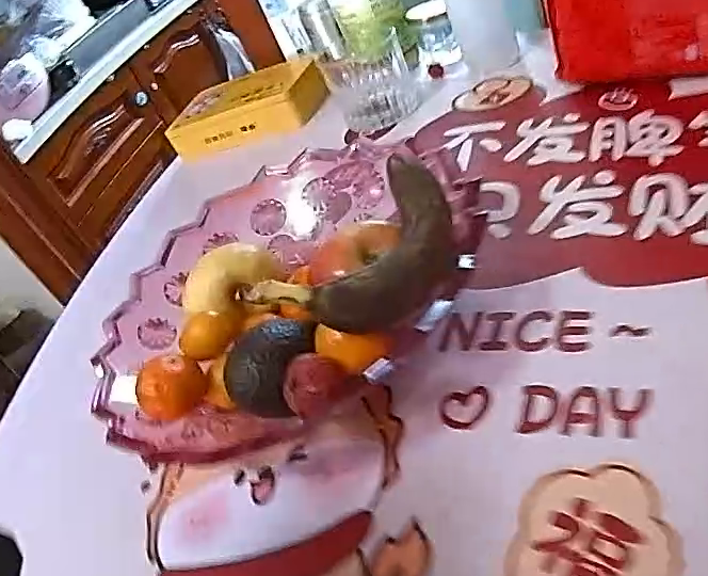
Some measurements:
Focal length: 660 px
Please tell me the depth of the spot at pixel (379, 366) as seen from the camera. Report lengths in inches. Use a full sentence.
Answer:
From where the picture was taken, the spot at pixel (379, 366) is about 13.5 inches away.
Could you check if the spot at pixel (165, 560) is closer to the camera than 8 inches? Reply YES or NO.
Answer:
NO
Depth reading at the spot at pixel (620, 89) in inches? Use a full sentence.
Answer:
Along the camera's viewing axis, the spot at pixel (620, 89) is 21.9 inches out.
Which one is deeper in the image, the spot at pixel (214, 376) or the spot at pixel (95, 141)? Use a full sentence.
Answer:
Of the spot at pixel (95, 141) and the spot at pixel (214, 376), the one sitting further away is the spot at pixel (95, 141).
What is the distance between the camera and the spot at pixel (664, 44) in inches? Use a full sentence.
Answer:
From where the picture was taken, the spot at pixel (664, 44) is about 20.2 inches away.
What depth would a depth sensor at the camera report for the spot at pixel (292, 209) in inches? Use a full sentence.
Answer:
The picture puts the spot at pixel (292, 209) at a depth of 20.1 inches.
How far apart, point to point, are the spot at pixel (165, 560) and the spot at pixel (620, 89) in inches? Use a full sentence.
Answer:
In the real scene, the spot at pixel (165, 560) and the spot at pixel (620, 89) are separated by 21.1 inches, point to point.
